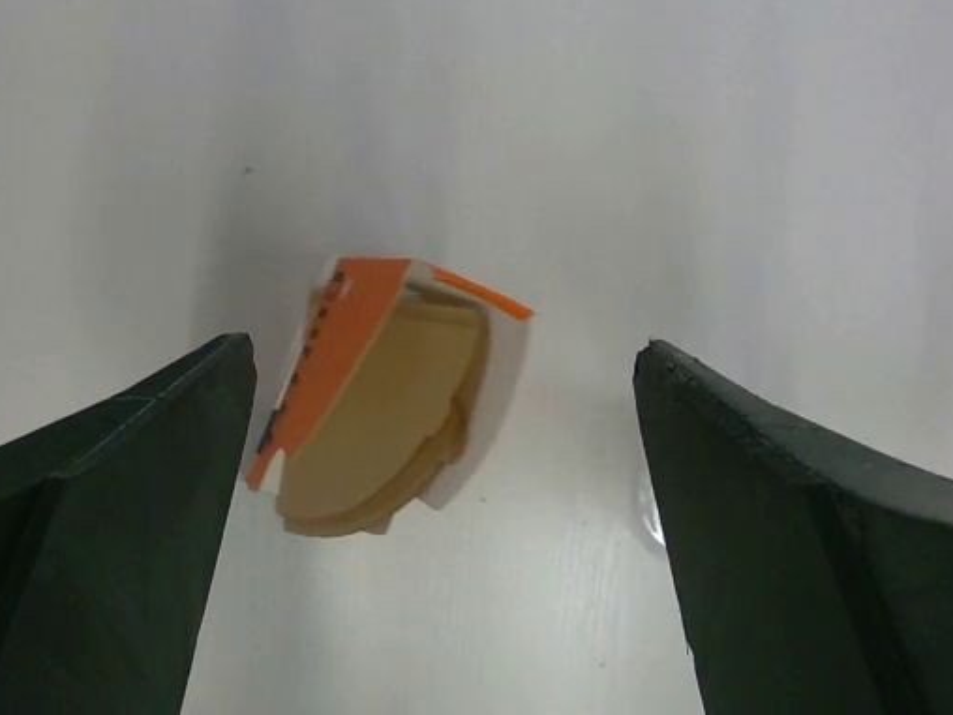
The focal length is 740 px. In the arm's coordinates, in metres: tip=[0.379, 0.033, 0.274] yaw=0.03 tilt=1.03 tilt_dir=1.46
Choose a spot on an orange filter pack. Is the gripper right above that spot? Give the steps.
Orange filter pack: pixel (381, 395)
Going straight down, the gripper lands at: (367, 364)
Offset right in the picture ≈ 0.015 m
Offset up in the picture ≈ -0.013 m
Picture right, in the arm's axes = (cos(yaw), sin(yaw)) = (cos(0.03), sin(0.03)) = (1.000, 0.030)
Picture up, in the arm's axes = (-sin(yaw), cos(yaw)) = (-0.030, 1.000)
Move = offset right × picture right + offset up × picture up = 0.015 × (1.000, 0.030) + (-0.013) × (-0.030, 1.000) = (0.015, -0.013) m
New position = tip + move = (0.379, 0.033) + (0.015, -0.013) = (0.394, 0.020) m
Length of the move = √(0.015² + (-0.013)²) = 0.01985 m
Lined up (within 0.02 m)? 0.01985 < 0.02, so yes
